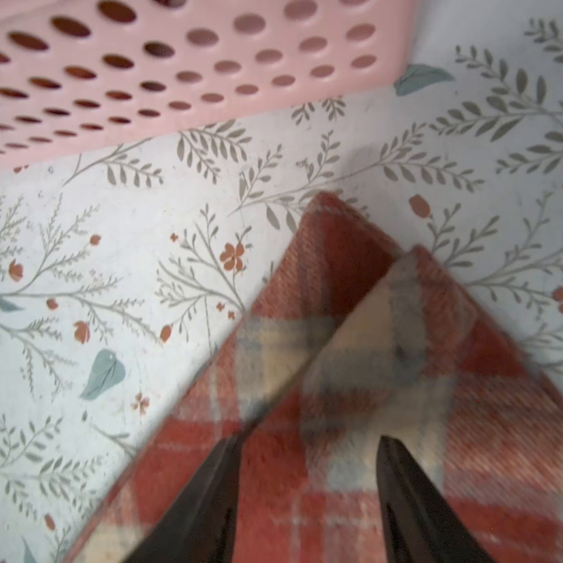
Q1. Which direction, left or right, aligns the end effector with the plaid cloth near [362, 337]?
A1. right

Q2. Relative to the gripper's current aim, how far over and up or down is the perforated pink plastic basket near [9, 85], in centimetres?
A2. 10.4cm left, then 9.5cm up

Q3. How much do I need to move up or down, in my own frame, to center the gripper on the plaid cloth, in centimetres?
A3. 1.5cm up

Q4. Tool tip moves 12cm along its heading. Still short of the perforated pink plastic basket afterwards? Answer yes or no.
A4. no

